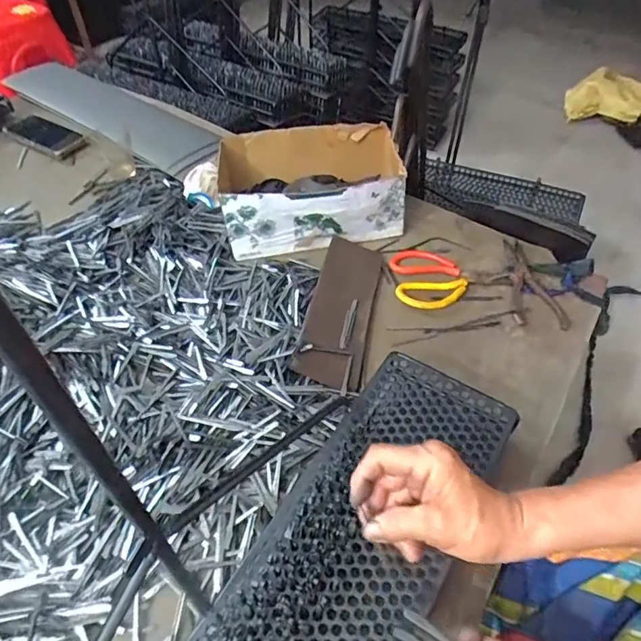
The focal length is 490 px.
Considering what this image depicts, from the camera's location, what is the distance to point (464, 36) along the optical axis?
2115mm

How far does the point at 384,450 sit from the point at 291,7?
1651 mm

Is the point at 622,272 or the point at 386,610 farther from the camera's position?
the point at 622,272

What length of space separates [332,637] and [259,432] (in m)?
0.221

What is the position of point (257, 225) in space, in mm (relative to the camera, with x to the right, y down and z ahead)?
(-95, -144, 736)

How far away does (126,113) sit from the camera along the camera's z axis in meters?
1.137

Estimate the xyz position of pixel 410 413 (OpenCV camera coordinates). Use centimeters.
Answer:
(9.0, 9.4, 49.1)

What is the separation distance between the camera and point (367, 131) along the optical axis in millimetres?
820

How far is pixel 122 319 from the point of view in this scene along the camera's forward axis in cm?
66.9

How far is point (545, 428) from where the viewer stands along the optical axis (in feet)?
1.746

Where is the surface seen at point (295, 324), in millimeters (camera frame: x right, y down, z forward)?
(-34, 5, 649)

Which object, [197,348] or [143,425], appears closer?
[143,425]

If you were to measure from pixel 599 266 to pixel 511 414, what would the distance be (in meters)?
1.167

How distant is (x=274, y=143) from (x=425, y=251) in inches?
12.48

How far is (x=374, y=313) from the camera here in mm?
670

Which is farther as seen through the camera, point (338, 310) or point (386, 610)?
point (338, 310)

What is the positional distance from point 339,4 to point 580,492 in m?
2.552

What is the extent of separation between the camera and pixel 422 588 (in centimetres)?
38.5

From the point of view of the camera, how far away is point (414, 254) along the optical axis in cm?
74.9

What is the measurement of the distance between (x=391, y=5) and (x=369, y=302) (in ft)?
6.260

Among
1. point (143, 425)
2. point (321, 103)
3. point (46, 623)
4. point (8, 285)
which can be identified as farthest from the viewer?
point (321, 103)

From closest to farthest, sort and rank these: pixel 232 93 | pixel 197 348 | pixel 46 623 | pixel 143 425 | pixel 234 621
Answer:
1. pixel 234 621
2. pixel 46 623
3. pixel 143 425
4. pixel 197 348
5. pixel 232 93

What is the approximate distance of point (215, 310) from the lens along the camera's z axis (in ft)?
2.188
